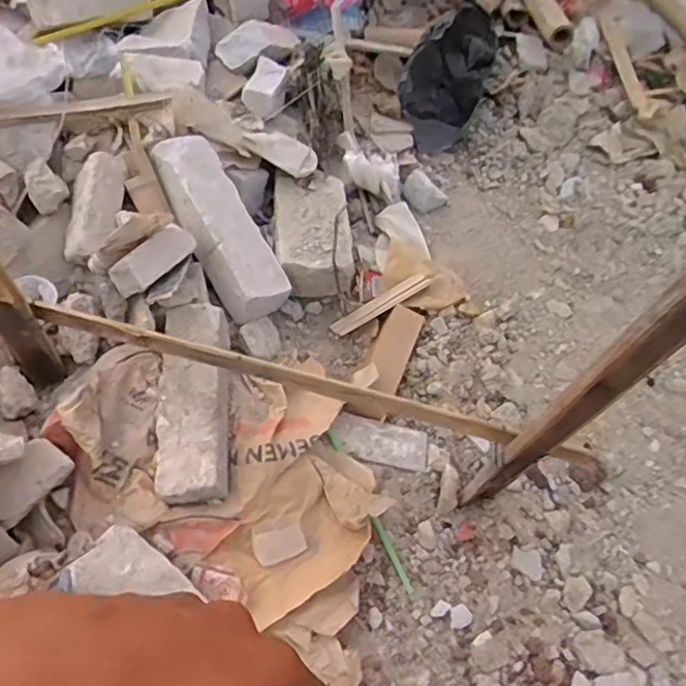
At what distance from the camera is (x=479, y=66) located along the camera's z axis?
1.30 meters

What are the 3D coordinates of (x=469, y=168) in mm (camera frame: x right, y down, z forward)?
(257, -354, 1242)

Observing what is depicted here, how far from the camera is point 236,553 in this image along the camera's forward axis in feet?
2.49

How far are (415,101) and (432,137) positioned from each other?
0.283 ft

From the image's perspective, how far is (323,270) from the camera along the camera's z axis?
92.5 cm

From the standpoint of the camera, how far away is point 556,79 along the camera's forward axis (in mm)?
1432

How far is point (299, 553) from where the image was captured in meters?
0.77

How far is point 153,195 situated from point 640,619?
36.06 inches

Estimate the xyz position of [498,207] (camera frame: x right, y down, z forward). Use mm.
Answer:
(305, -266, 1198)

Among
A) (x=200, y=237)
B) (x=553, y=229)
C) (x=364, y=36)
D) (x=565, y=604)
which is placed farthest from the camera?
(x=364, y=36)

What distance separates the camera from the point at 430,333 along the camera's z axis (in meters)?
1.01

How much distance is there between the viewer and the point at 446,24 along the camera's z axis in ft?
4.15

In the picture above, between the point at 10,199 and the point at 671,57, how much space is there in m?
1.47

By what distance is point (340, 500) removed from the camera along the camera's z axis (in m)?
0.81

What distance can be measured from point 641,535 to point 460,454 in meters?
0.28

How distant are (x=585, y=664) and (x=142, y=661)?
0.76 meters

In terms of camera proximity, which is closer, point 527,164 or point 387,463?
point 387,463

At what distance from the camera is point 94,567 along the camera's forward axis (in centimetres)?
66.4

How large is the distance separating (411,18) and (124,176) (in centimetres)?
91.6

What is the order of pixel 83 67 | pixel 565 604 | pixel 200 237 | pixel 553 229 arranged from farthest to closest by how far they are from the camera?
pixel 553 229 > pixel 83 67 > pixel 200 237 > pixel 565 604

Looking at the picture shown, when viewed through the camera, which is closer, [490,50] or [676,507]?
[676,507]

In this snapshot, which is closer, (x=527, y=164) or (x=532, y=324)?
(x=532, y=324)

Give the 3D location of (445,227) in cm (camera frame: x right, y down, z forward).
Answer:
(19.0, -21.2, 112.7)
